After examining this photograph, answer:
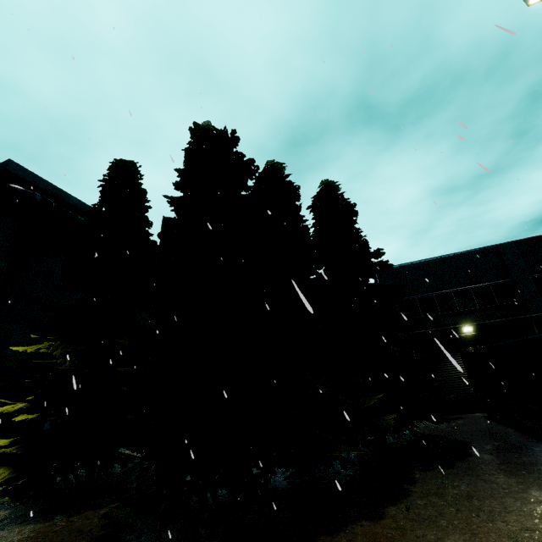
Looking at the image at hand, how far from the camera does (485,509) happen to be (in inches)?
234

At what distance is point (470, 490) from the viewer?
6.85m

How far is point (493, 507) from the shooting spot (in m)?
5.96

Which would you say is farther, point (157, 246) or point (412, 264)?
point (412, 264)

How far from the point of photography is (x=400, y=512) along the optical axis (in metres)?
6.19

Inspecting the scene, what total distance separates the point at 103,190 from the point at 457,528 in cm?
1966

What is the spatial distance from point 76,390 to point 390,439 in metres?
13.3

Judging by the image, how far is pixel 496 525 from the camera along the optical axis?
533 cm

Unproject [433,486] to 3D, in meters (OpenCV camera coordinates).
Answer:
(4.38, 5.82, 7.32)

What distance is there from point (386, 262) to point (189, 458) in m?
11.1

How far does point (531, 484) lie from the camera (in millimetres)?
6789

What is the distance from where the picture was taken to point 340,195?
50.6 ft

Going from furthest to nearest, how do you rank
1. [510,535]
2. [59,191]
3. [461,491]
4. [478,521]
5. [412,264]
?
[412,264], [59,191], [461,491], [478,521], [510,535]

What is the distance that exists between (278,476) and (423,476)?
15.2ft

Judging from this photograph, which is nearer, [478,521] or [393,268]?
[478,521]

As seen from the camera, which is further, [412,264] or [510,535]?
[412,264]

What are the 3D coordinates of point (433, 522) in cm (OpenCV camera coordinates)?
(338, 526, 566)

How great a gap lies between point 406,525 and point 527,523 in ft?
7.27

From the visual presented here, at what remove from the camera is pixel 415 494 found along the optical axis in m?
6.96

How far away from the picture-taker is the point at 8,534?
7.36m

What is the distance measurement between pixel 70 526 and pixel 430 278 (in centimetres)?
2194

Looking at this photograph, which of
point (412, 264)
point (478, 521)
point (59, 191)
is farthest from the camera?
point (412, 264)

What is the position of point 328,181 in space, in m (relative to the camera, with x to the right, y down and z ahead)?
(3.57, -5.58, 16.92)
